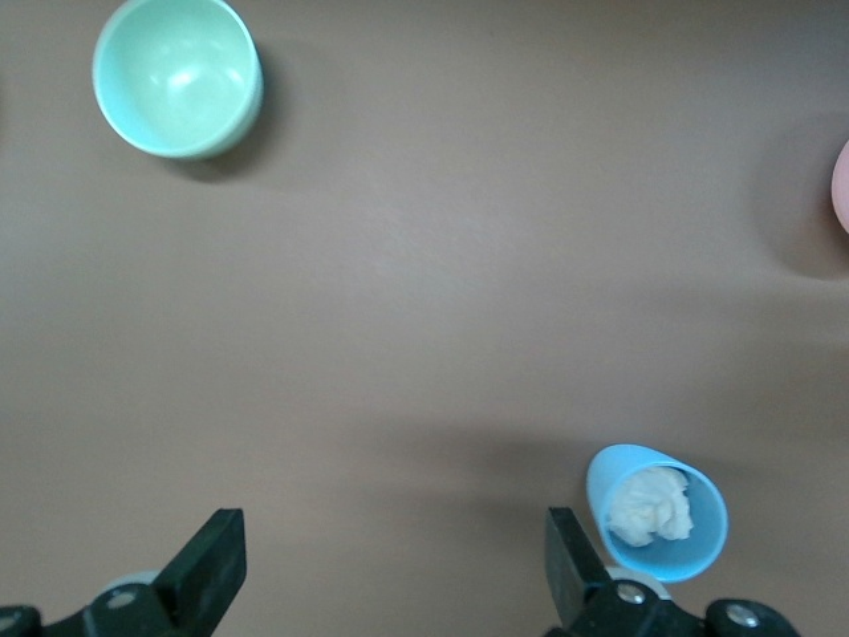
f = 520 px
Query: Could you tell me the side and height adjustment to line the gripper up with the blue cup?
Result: Right: 17.7 centimetres and down: 11.7 centimetres
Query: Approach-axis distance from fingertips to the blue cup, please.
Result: 17.9 centimetres
